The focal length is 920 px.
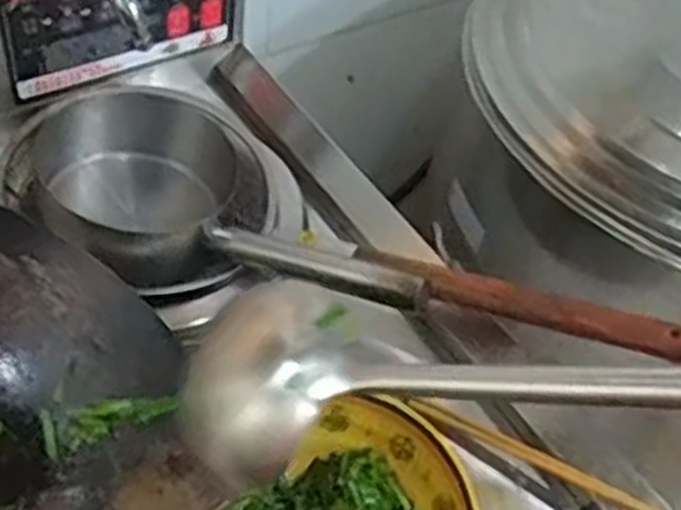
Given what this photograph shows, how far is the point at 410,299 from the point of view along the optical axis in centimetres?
72.1

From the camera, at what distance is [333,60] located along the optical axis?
1.235m

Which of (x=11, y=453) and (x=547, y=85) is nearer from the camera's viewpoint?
(x=11, y=453)

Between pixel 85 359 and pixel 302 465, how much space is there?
18.5cm

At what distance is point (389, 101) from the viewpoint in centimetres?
130.7

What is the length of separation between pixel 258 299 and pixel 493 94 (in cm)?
45.3

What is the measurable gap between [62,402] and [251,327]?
18.9cm

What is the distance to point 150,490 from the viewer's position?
58.8 centimetres

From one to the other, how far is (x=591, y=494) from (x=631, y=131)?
32.8 cm

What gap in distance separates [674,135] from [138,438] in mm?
543

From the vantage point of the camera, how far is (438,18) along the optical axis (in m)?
1.278

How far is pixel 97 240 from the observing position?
0.782 meters

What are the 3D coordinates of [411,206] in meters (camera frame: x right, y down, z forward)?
(0.082, -0.056, 1.076)

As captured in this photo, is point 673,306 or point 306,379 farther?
point 673,306

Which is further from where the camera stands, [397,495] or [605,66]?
[605,66]

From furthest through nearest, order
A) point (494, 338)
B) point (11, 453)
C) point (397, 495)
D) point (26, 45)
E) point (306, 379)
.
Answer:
point (26, 45) → point (494, 338) → point (397, 495) → point (11, 453) → point (306, 379)

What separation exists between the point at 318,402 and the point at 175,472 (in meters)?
0.158

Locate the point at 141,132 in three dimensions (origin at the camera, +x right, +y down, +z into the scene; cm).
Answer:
(-19.3, -11.8, 88.8)

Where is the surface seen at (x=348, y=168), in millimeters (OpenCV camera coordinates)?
(8, -88, 938)

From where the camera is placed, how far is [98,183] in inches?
33.84

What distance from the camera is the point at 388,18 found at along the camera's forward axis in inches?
48.74

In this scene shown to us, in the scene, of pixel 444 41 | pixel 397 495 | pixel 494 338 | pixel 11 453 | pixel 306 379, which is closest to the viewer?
pixel 306 379

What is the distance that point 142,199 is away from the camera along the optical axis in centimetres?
88.0
